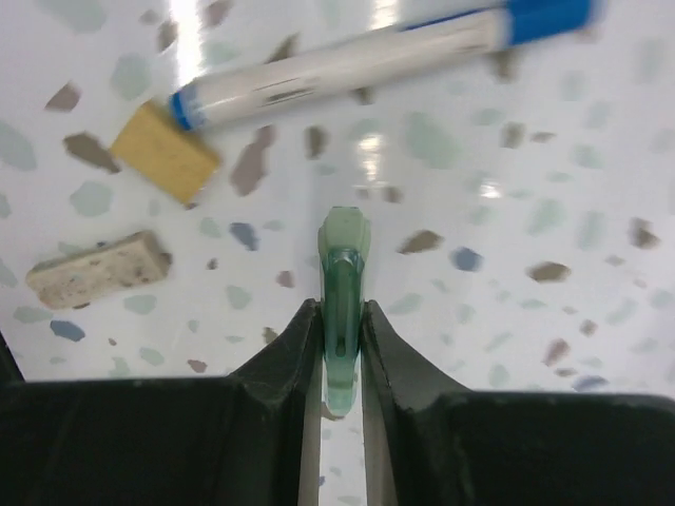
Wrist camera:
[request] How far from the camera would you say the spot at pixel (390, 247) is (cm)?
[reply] Approx. 19.1 cm.
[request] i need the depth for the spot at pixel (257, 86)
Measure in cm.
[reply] Approx. 13.5 cm.
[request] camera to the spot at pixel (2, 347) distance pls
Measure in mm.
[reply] Approx. 200 mm.
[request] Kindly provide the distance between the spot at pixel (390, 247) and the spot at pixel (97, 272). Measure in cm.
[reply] Approx. 12.6 cm.
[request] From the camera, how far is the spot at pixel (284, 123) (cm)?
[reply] Approx. 15.7 cm.
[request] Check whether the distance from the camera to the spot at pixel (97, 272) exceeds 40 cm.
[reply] No.
